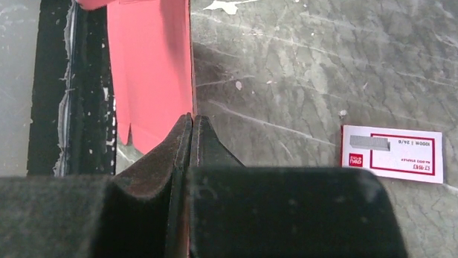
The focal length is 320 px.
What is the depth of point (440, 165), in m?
0.23
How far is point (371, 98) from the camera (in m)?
0.27
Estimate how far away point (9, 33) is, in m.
0.42
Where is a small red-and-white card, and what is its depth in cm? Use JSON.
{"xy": [400, 153], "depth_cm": 24.0}
